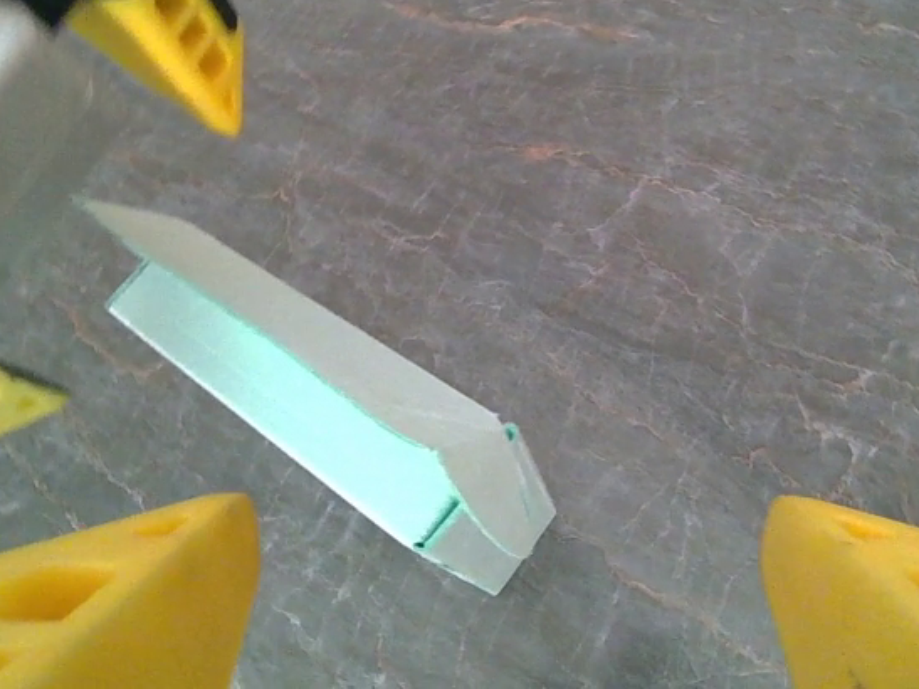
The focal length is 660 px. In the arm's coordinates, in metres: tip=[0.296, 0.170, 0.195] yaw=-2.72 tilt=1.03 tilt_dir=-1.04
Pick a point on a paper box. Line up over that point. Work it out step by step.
Paper box: at (419, 419)
Spot straight below the gripper: (590, 629)
Error right in the picture ≈ -0.033 m
Error up in the picture ≈ 0.039 m
Picture right, in the arm's axes = (cos(yaw), sin(yaw)) = (cos(-2.72), sin(-2.72)) = (-0.912, -0.409)
Picture up, in the arm's axes = (-sin(yaw), cos(yaw)) = (0.409, -0.912)
Move = error right × picture right + error up × picture up = -0.033 × (-0.912, -0.409) + 0.039 × (0.409, -0.912) = (0.046, -0.022) m
Target = tip + move = (0.296, 0.170) + (0.046, -0.022) = (0.342, 0.148) m
Length of the move = √(0.046² + (-0.022)²) = 0.051 m
Lined up before the move (within 0.02 m)? 0.051 ≥ 0.02, so no
